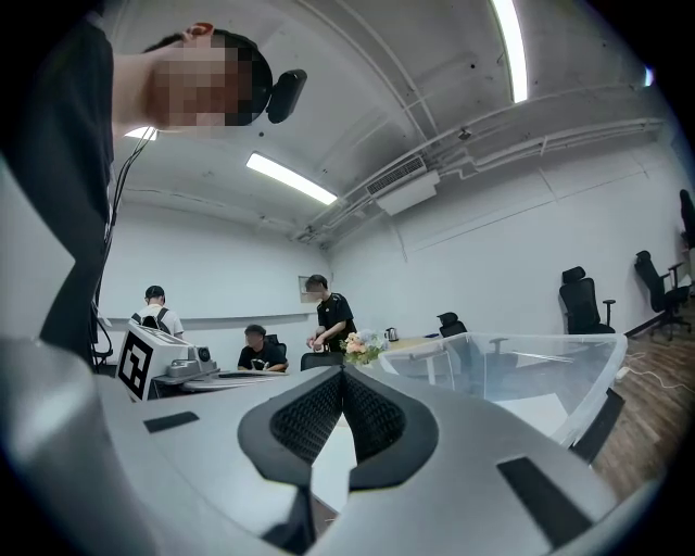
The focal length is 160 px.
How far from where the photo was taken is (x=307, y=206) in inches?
109.55

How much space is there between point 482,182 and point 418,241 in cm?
142.8

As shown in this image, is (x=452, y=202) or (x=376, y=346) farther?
(x=452, y=202)

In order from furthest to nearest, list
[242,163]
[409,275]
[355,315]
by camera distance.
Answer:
[355,315], [409,275], [242,163]

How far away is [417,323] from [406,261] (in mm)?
1051

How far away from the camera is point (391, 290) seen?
2.843 metres

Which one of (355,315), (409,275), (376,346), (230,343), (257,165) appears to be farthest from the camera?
(355,315)

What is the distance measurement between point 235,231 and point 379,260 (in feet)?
8.502

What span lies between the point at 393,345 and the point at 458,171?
258.5 centimetres

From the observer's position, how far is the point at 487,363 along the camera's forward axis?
479mm

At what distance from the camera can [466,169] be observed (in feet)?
5.634

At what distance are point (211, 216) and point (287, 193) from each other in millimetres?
1292

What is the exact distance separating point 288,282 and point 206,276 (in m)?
1.360

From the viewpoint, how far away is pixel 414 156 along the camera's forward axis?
1842 millimetres

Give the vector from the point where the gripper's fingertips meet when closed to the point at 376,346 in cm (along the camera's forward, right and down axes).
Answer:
(60.9, 15.4, 22.5)

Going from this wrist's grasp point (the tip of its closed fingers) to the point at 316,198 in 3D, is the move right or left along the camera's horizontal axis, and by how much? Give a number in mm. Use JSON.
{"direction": "left", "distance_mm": 357}

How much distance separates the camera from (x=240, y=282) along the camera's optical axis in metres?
2.288

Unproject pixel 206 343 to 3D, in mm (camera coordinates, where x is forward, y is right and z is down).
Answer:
(1759, -1836, 773)

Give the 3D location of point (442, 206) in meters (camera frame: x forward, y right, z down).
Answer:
(2.293, 1.603, -1.289)

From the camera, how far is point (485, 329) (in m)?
1.842

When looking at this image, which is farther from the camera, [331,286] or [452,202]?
[331,286]

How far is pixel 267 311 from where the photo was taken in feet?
8.268

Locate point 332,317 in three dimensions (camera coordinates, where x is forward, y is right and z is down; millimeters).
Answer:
(1667, -115, 327)

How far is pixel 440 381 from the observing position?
22.67 inches

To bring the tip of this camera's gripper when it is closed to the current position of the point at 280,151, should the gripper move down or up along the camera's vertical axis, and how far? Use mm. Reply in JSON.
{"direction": "up", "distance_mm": 1821}

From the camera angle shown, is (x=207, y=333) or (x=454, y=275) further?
(x=454, y=275)

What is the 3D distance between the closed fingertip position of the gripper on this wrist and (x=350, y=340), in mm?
773
